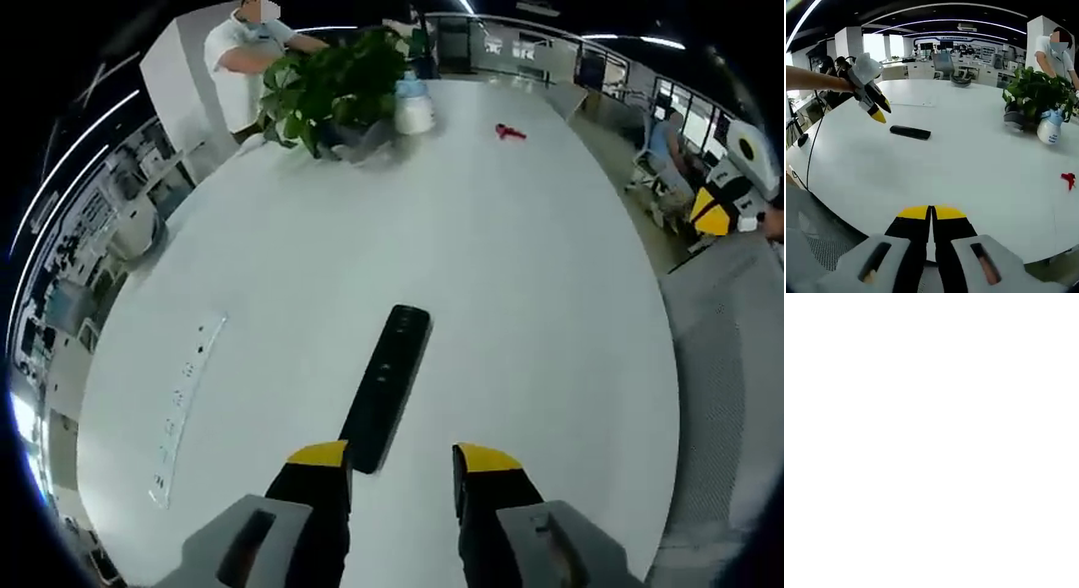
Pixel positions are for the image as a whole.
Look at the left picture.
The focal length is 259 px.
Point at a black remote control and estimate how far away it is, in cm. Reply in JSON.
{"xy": [386, 386], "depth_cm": 20.9}
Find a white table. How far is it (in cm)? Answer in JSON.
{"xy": [527, 270], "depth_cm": 26.4}
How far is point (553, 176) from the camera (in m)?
0.363
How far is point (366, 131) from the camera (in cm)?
34.9
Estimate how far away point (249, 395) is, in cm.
22.3
